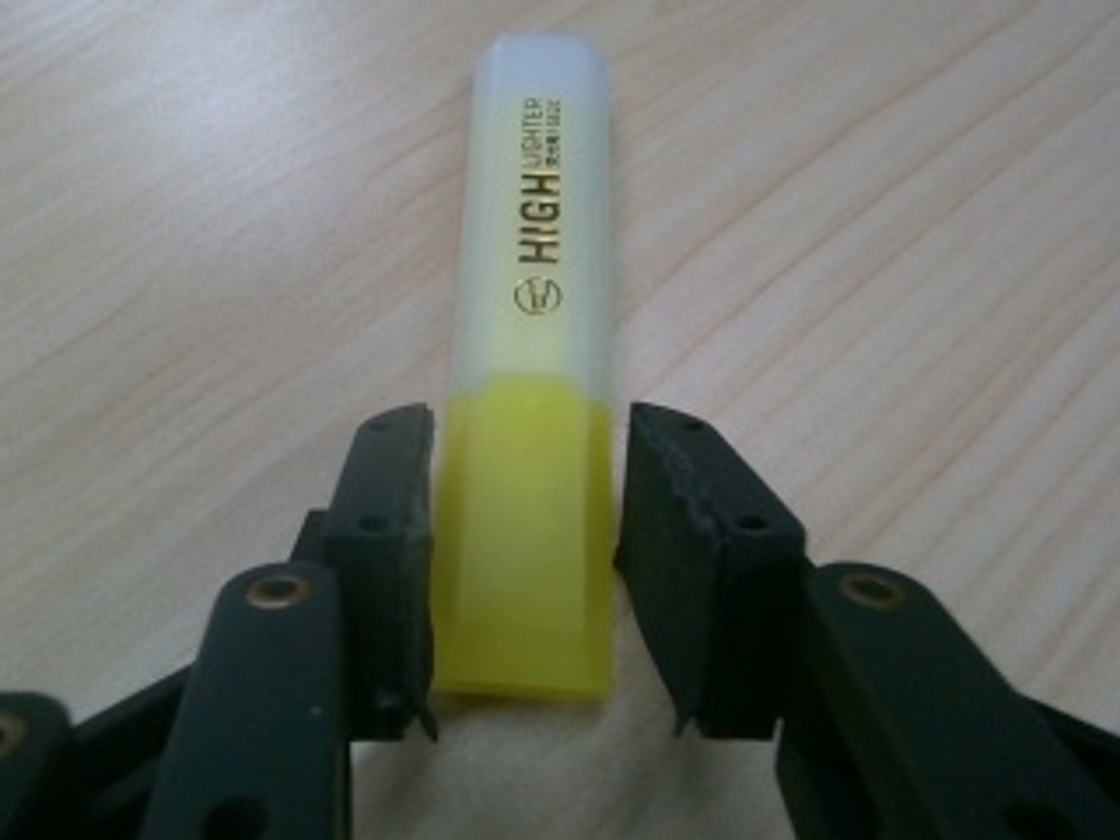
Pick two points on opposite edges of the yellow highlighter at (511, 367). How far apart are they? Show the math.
True span: about 2.3 cm
Opposite edges: (454, 366), (612, 370)
Apparent span = sqrt((612 - 454)^2 + (370 - 366)^2) = 158 px
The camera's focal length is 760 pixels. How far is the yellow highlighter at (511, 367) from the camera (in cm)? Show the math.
Distance from the camera = focal length * true span / apparent span = 760 * 2.3 / 158 = 11.1 cm
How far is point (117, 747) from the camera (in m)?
0.06
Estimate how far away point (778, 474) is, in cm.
11.5
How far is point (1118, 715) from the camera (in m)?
0.10
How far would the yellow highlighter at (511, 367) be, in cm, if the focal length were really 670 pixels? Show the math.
Distance from the camera = focal length * true span / apparent span = 670 * 2.3 / 158 = 9.8 cm
